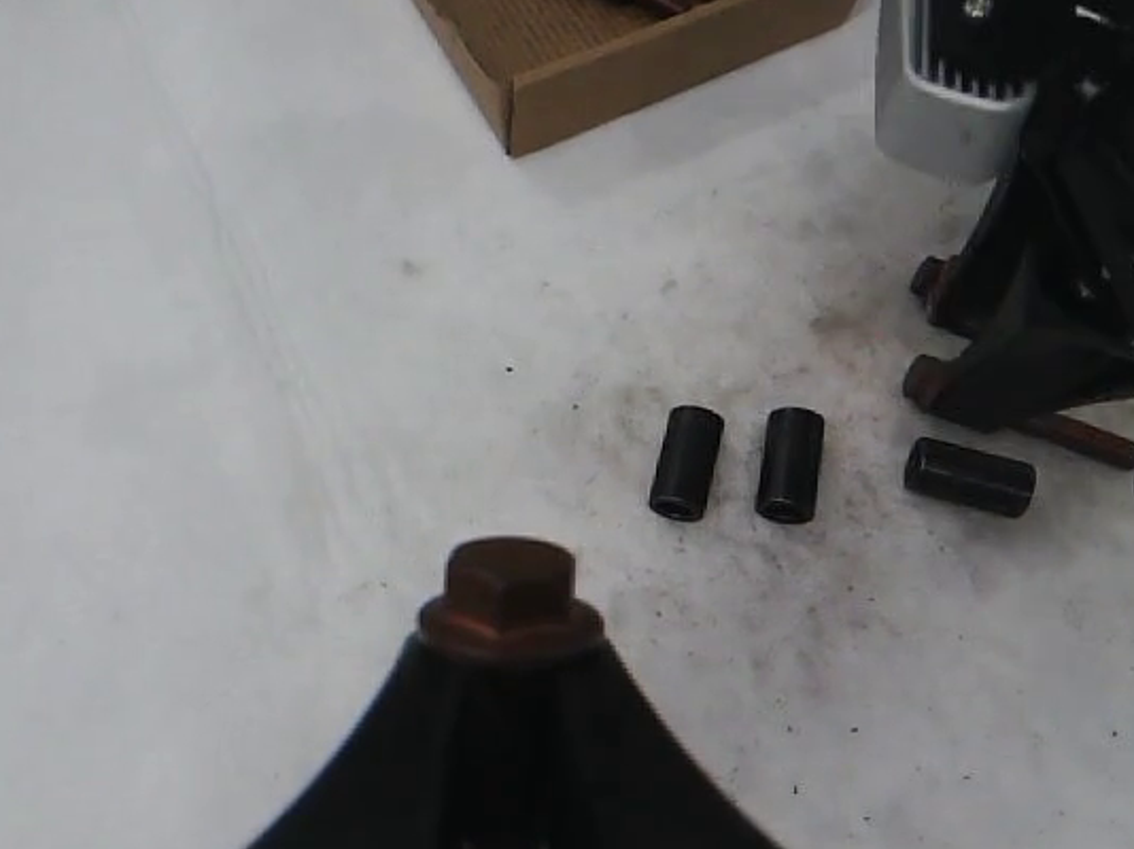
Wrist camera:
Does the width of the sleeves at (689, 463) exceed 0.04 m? No.
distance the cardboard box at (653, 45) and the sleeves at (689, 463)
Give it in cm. 15.6 cm.
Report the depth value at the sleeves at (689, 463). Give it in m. 0.329 m.
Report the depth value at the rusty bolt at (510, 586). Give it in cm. 10.5 cm.
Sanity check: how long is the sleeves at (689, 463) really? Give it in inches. 1.4 in.
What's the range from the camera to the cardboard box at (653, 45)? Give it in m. 0.378 m.
